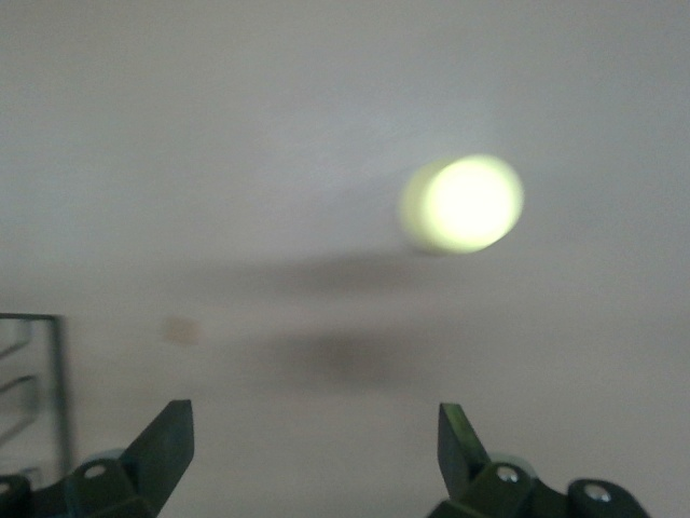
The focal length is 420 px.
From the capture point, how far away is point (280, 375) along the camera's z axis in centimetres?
36.4

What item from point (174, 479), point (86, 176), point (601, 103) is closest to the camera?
point (174, 479)

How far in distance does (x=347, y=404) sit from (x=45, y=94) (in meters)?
0.37

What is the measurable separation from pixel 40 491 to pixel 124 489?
0.082ft

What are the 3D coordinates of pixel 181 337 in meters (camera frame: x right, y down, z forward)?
(-0.146, 0.067, 0.365)

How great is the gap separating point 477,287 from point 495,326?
0.120 ft

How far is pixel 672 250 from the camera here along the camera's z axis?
0.33m

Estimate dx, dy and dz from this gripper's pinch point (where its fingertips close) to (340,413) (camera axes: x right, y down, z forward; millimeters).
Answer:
(4, 74, 201)

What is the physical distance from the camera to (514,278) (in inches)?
13.44

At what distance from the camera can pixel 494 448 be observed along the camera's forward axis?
14.20 inches

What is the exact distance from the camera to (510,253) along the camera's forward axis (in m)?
0.34

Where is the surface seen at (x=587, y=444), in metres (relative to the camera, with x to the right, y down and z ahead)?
(0.206, 0.158, 0.355)

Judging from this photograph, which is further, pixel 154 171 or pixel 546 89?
pixel 154 171

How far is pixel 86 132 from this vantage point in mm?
347

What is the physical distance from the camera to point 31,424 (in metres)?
0.39

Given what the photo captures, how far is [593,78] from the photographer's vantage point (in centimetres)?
31.9

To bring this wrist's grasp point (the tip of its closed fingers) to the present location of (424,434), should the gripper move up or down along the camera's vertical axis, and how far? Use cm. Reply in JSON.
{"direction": "down", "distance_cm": 9.2}

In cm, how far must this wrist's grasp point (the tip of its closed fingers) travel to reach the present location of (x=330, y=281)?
19.2

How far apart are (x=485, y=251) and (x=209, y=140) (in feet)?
0.80

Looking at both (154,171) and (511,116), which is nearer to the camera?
(511,116)

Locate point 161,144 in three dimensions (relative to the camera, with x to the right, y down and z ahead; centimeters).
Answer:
(-15.5, -9.7, 34.5)

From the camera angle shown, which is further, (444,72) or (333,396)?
(333,396)

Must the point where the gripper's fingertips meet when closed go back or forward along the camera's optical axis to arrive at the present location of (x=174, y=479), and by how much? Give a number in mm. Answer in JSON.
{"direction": "back", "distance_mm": 30}

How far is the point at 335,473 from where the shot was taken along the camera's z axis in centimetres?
37.3

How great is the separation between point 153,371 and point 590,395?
0.38 m

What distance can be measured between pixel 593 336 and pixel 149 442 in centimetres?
34.4

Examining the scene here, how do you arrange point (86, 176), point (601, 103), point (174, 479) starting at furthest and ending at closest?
point (86, 176), point (601, 103), point (174, 479)
